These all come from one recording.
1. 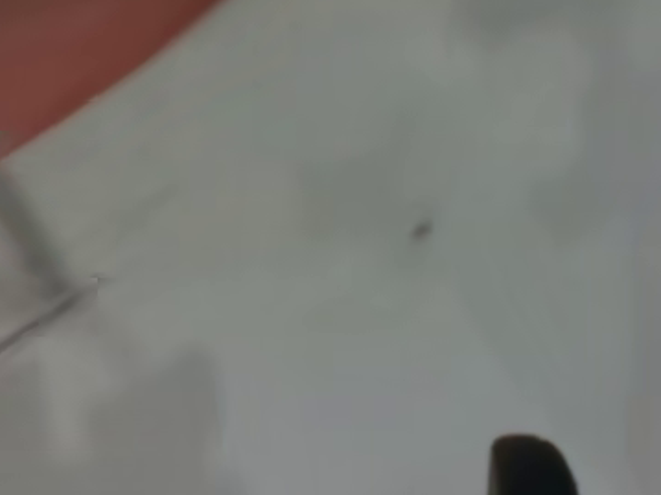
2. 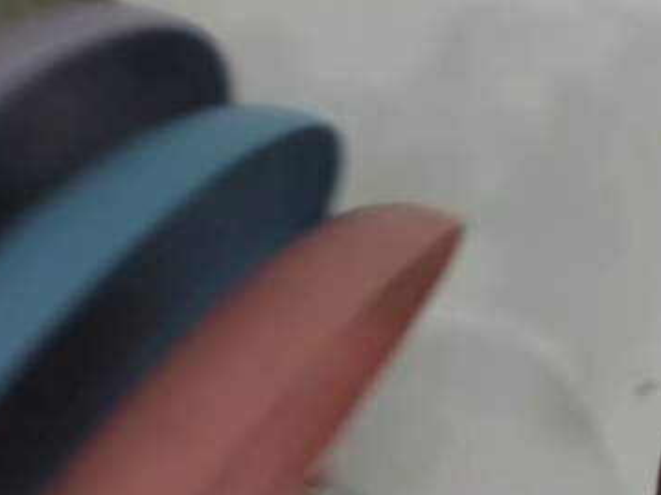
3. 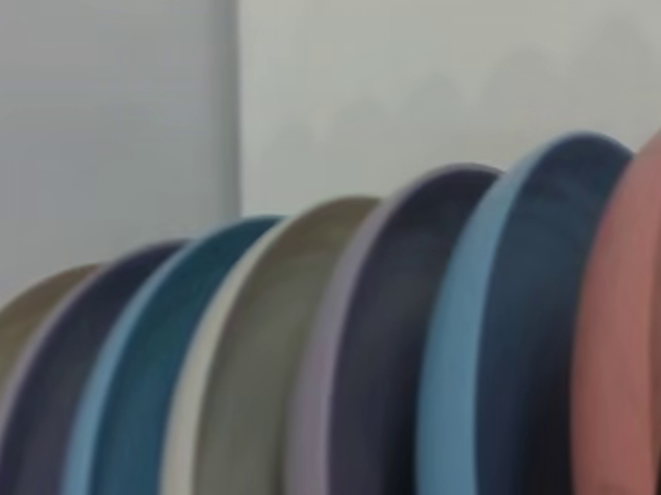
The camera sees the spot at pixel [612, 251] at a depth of nine inches.
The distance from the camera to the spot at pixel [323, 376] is ten inches.
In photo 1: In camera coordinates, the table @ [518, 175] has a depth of fifteen inches.
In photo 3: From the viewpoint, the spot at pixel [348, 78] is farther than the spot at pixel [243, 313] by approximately eight inches.
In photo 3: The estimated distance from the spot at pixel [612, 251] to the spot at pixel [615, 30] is ten inches.
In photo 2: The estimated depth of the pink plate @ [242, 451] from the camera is seven inches.
